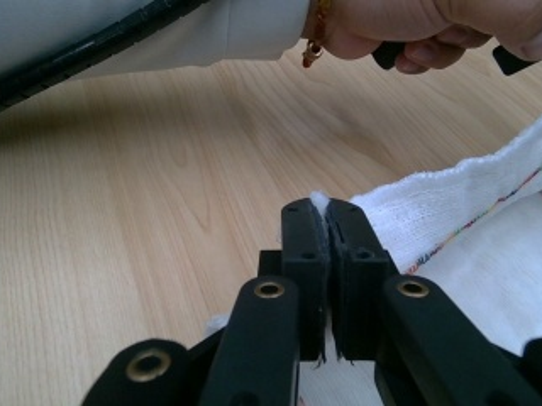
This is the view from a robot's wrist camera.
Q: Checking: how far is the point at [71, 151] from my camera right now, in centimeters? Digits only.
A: 22.9
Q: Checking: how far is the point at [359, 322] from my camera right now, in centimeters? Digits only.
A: 7.6
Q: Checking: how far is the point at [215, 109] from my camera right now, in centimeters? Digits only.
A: 26.4
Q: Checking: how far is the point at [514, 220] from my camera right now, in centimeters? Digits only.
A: 22.2
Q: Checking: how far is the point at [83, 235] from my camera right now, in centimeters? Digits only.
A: 19.5
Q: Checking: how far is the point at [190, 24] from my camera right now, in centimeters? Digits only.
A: 19.0
